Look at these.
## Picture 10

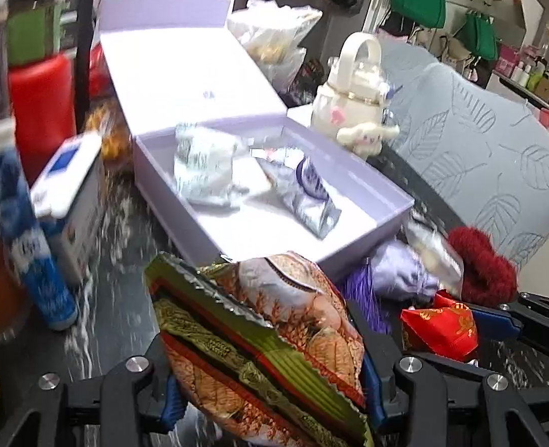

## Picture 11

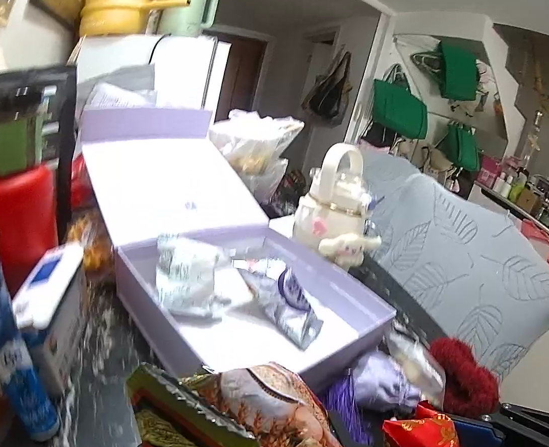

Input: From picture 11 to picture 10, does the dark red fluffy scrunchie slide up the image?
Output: Yes
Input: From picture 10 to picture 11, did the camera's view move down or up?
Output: Up
